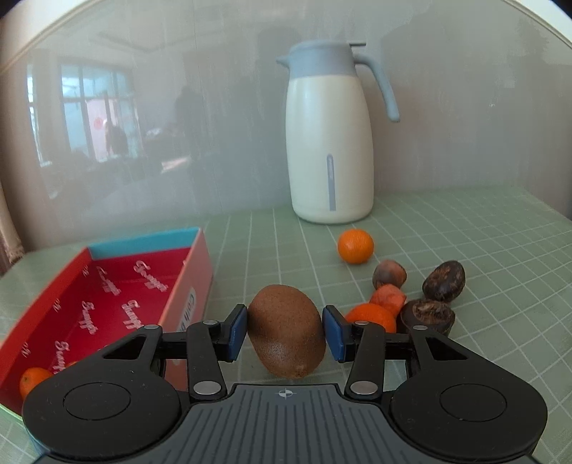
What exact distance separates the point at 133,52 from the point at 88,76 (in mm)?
113

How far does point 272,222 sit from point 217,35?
1.130ft

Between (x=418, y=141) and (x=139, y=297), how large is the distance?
1.697 ft

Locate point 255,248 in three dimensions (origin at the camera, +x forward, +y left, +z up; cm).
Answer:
(34.0, 3.7, -0.2)

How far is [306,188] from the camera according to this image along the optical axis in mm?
360

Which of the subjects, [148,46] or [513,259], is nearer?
[513,259]

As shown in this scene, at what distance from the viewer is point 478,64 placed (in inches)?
13.84

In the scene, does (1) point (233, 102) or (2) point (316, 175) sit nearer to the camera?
(2) point (316, 175)

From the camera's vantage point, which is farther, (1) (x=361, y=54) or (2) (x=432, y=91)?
(2) (x=432, y=91)

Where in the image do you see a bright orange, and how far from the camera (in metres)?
[355,246], 0.267 metres

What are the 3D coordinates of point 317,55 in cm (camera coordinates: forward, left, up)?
(27.8, -4.2, 24.6)

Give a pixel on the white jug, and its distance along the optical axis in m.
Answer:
(330,135), 0.317 m

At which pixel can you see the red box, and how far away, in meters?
[107, 285], 0.286 meters

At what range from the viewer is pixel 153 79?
0.363 metres

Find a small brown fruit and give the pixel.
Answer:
(389, 273)

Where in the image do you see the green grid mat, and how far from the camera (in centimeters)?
[464, 228], 31.7 centimeters

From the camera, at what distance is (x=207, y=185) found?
458 mm

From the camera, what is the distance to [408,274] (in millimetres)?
252

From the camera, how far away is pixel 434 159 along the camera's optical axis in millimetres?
449

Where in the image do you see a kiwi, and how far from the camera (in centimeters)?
(286,329), 12.5 centimeters

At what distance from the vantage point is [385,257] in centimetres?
28.3

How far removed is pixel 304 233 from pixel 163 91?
35.0cm

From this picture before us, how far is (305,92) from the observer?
0.305 m
